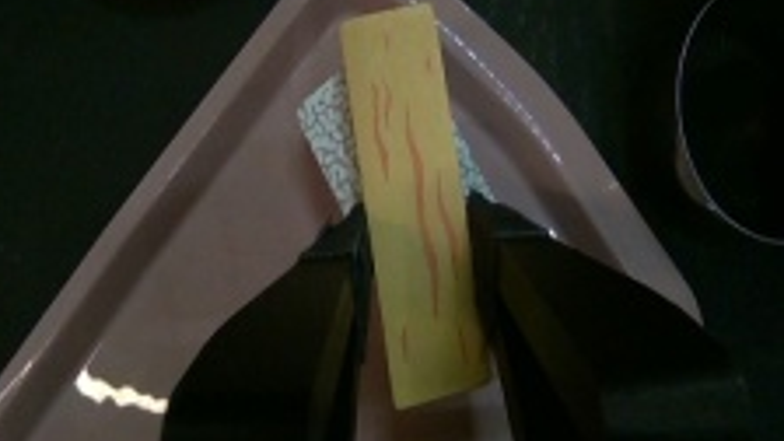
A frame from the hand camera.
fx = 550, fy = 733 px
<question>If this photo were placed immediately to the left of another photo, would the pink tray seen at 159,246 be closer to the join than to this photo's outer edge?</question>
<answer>No</answer>
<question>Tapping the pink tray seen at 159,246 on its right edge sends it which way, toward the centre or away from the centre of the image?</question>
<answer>Away from the centre</answer>
